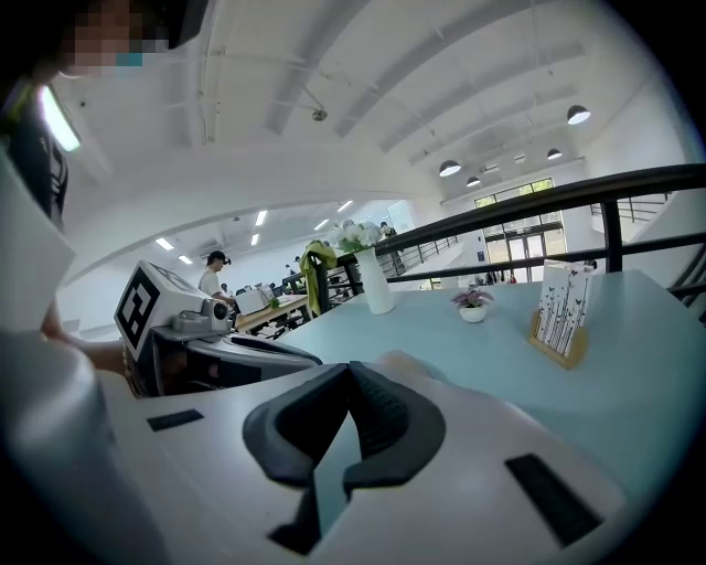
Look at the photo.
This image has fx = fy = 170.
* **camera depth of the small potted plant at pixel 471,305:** 0.32 metres
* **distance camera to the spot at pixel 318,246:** 1.17 metres
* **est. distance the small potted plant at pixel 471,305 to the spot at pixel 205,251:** 5.90 metres
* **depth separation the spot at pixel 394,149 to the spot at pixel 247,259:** 0.89 metres
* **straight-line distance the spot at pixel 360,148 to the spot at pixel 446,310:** 4.29 metres
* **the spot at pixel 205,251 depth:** 3.94 metres
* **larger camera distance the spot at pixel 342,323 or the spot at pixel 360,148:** the spot at pixel 360,148
